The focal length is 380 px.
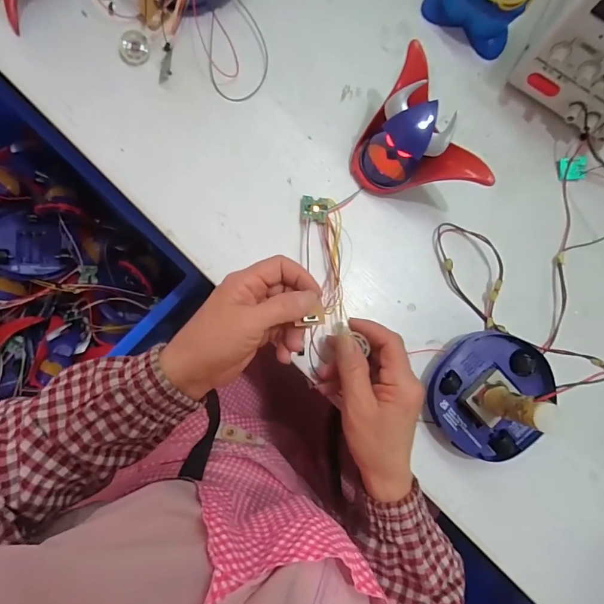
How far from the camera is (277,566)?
0.211 metres

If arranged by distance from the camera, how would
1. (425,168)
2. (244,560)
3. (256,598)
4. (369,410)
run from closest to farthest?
(256,598) → (244,560) → (369,410) → (425,168)

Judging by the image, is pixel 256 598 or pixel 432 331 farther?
pixel 432 331

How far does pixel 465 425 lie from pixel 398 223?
197 mm

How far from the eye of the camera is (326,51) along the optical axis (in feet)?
1.250

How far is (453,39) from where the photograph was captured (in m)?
0.395

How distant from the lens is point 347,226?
36.7 centimetres

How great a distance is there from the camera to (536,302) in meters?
0.389

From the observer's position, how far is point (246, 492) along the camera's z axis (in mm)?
369

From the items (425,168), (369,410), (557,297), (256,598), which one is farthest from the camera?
(557,297)

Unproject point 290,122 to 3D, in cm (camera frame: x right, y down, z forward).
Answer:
(-1.1, -17.4, 37.0)

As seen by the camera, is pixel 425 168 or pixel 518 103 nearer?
pixel 425 168

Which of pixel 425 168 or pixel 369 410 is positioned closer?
pixel 369 410

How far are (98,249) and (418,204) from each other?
456 millimetres

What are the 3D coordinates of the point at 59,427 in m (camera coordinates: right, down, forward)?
(-0.165, 0.085, 0.260)

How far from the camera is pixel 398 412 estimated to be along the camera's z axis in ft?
0.939

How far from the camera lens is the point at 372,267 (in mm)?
369

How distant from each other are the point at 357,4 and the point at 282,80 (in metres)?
0.118

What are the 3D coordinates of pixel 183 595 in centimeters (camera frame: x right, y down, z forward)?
(-5.5, 13.6, 17.7)

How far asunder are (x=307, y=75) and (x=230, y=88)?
7.7 centimetres

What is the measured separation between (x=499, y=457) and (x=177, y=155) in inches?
15.73

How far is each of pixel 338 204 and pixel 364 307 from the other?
0.333 ft

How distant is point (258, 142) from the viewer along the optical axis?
0.364m
